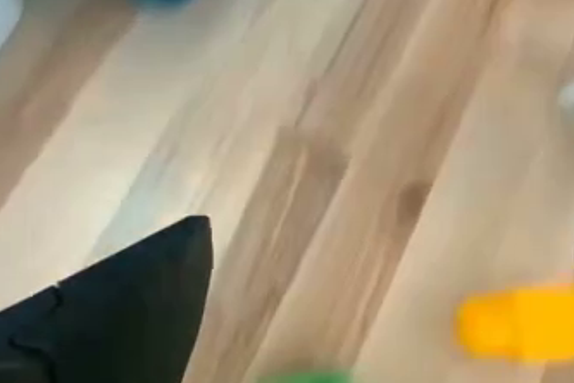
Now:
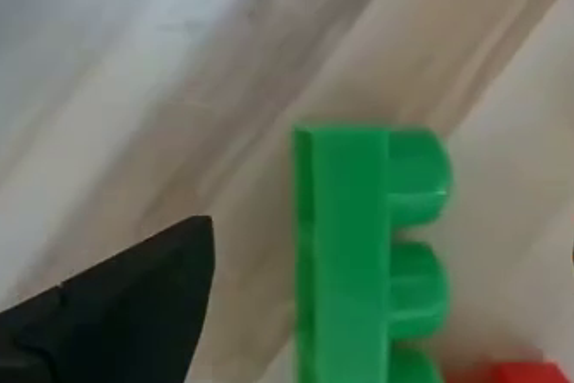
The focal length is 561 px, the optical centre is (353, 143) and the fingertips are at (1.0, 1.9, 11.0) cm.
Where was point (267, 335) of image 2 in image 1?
out of view
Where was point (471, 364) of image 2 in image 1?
out of view
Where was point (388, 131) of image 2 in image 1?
[309, 379]
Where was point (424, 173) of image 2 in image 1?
out of view
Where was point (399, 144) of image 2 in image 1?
out of view
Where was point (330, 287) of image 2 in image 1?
out of view
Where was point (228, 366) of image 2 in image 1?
out of view
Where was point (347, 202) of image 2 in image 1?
out of view
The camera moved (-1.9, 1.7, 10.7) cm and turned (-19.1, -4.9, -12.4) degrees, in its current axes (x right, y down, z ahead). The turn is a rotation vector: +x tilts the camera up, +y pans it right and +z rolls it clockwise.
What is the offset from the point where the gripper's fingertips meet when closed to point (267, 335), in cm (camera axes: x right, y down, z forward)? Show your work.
In image 1: out of view, so can't triangulate
Estimated depth ≈ 16.9 cm
Right of the camera = (x − centre x) × depth ÷ focal length = (267 − 353) × 16.9 ÷ 561 = -2.6 cm
Down from the camera = (y − centre y) × depth ÷ focal length = (335 − 143) × 16.9 ÷ 561 = 5.8 cm
From the fingertips = (right, down, depth) − fingertips = (-2.6, 5.8, 16.9) − (1.0, 1.9, 11.0) = (-3.6, 3.9, 5.9) cm
Is that point where the fingertips would close? no
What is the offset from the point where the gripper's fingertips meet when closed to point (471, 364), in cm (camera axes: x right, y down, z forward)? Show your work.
In image 1: out of view, so can't triangulate
Estimated depth ≈ 17.8 cm
Right of the camera = (x − centre x) × depth ÷ focal length = (471 − 353) × 17.8 ÷ 561 = 3.7 cm
Down from the camera = (y − centre y) × depth ÷ focal length = (364 − 143) × 17.8 ÷ 561 = 7.0 cm
From the fingertips = (right, down, depth) − fingertips = (3.7, 7.0, 17.8) − (1.0, 1.9, 11.0) = (2.7, 5.1, 6.8) cm
Is that point where the fingertips would close? no
